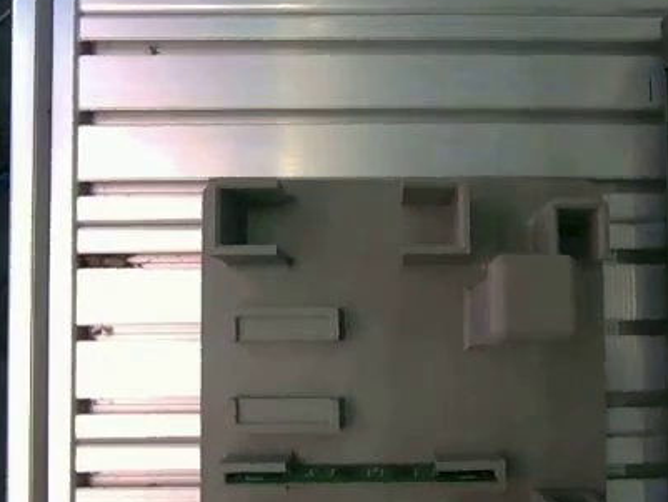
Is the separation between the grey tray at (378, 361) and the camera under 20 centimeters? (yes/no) No.
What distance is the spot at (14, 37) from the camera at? 39.7 centimeters.
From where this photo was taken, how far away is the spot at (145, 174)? 38.2 centimeters.
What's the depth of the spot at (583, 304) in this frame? 34.6 centimeters.
